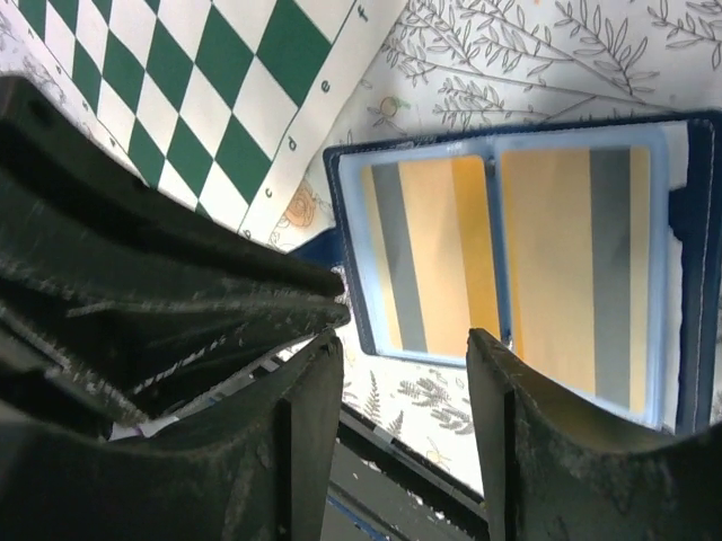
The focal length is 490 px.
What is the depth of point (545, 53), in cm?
16.3
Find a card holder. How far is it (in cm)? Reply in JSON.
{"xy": [464, 175], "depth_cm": 18.1}
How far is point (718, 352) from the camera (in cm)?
16.4
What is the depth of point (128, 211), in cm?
13.9
